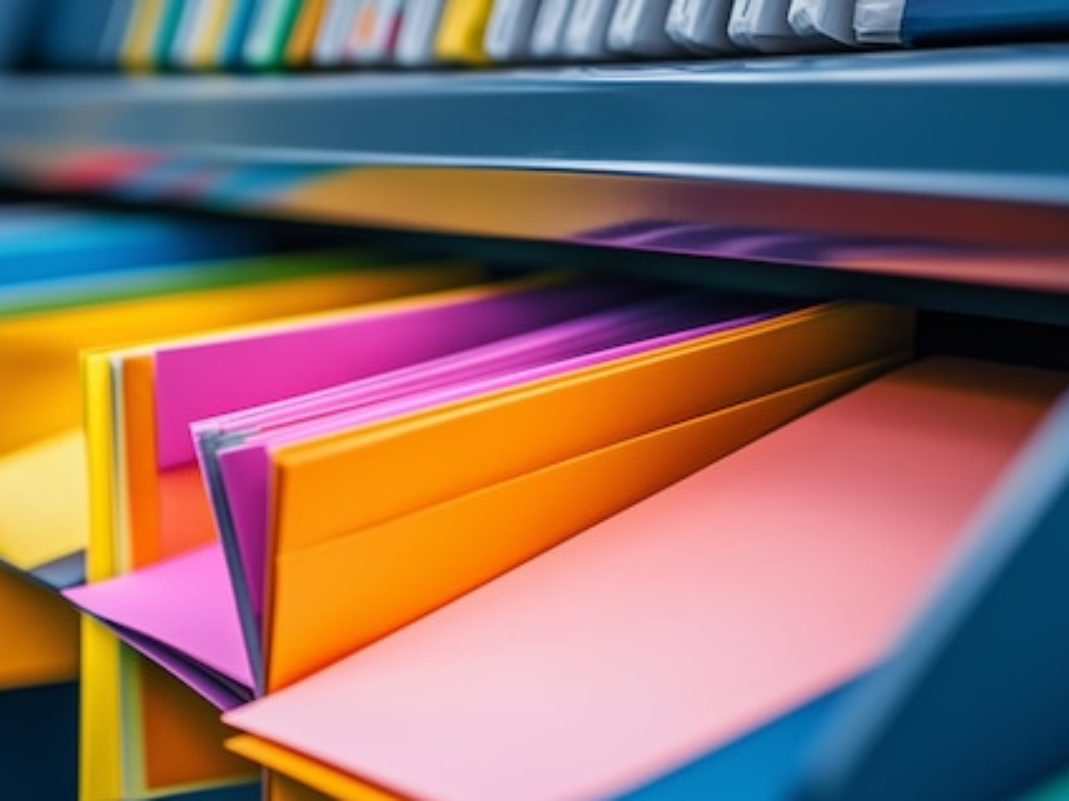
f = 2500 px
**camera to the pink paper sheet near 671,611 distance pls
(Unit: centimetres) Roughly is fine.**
53 centimetres

